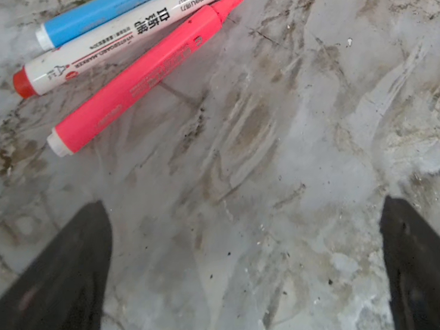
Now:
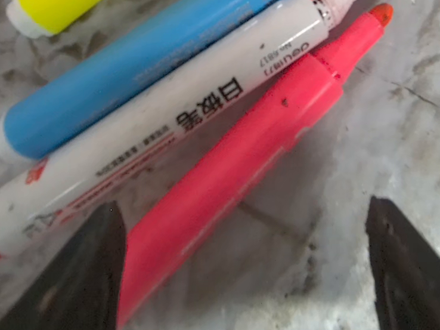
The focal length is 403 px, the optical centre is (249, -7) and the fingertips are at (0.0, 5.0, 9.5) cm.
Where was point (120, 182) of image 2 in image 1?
[101, 57]
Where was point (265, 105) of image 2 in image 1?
[181, 26]
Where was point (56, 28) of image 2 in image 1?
out of view
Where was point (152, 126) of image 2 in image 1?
[122, 28]
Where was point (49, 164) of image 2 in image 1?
[64, 46]
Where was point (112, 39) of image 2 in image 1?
out of view
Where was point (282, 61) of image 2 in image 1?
[190, 4]
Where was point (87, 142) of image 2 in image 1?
[87, 37]
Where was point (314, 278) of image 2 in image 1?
[202, 127]
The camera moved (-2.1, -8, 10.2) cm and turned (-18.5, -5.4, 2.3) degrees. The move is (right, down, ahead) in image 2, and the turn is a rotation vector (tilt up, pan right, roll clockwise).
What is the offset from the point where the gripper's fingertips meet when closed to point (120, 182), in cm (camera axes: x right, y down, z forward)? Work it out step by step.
Same point in image 1: (101, 57)
Lens distortion: small
Corrected for the turn = (101, 57) rotated by (18.5, 5.4, -2.3) degrees = (143, -69)
Shift in y = -69 - 182 = -251 px
Pixels from centre = -69 - (-7) = -62 px
Depth = (focal length × move down - pixels from centre × move ahead) / shift = (403 × (-8) - (-62) × 10.2) / (-251) = (-3224 - (-632.4)) / (-251) = -2591.6 / (-251) = 10.3 cm
Right of the camera ≈ -3.3 cm
Down from the camera ≈ 4.5 cm
From the fingertips = (right, down, depth) - fingertips = (-3.3, 4.5, 10.3) - (0.0, 5.0, 9.5) = (-3.3, -0.5, 0.8) cm
Between the fingers? maybe
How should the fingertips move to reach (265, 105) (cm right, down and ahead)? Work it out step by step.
Same point in image 1: (181, 26)
Lens distortion: small
Corrected for the turn = (181, 26) rotated by (18.5, 5.4, -2.3) degrees = (217, -104)
Shift in y = -104 - 105 = -209 px
Pixels from centre = -104 - (-7) = -97 px
Depth = (focal length × move down - pixels from centre × move ahead) / shift = (403 × (-8) - (-97) × 10.2) / (-209) = (-3224 - (-989.4)) / (-209) = -2234.6 / (-209) = 10.7 cm
Right of the camera ≈ 0.4 cm
Down from the camera ≈ 2.8 cm
From the fingertips = (right, down, depth) - fingertips = (0.4, 2.8, 10.7) - (0.0, 5.0, 9.5) = (0.4, -2.2, 1.2) cm
Between the fingers? no
